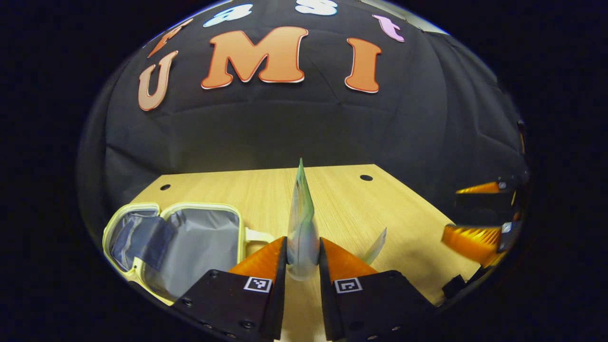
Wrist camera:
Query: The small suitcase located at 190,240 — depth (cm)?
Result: 25.7cm
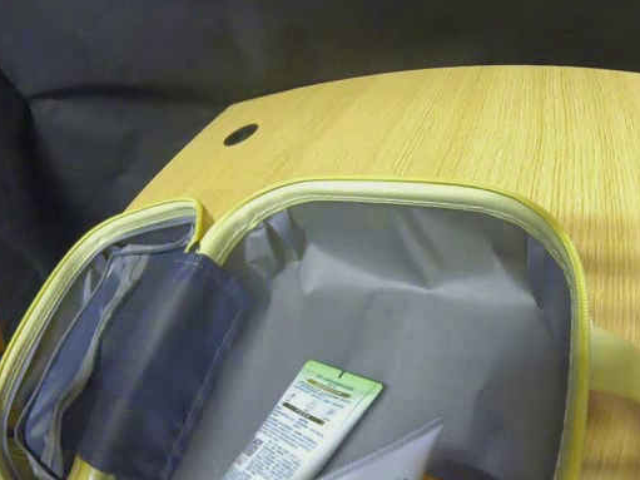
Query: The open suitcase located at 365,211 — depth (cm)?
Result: 22.8cm
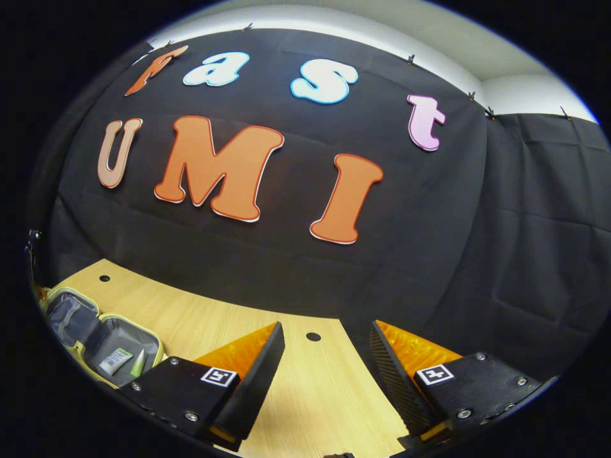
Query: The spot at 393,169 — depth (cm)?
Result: 55.6cm
